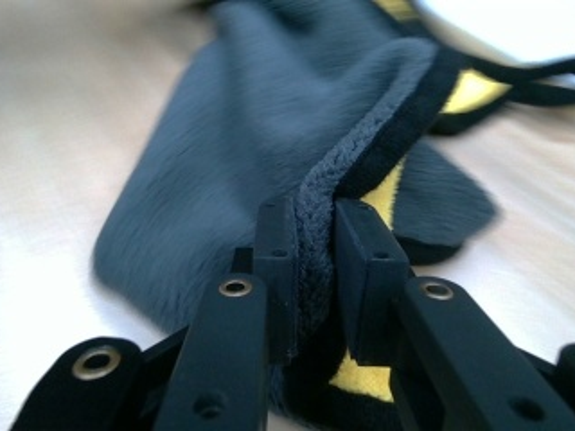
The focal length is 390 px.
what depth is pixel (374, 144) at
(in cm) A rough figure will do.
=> 10 cm
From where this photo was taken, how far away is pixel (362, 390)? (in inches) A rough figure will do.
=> 4 in
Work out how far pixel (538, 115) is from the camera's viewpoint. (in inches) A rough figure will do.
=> 8 in
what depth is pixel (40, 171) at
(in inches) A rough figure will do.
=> 7 in
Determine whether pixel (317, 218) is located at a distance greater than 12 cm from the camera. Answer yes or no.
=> no
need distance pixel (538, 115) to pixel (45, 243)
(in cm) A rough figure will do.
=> 23 cm
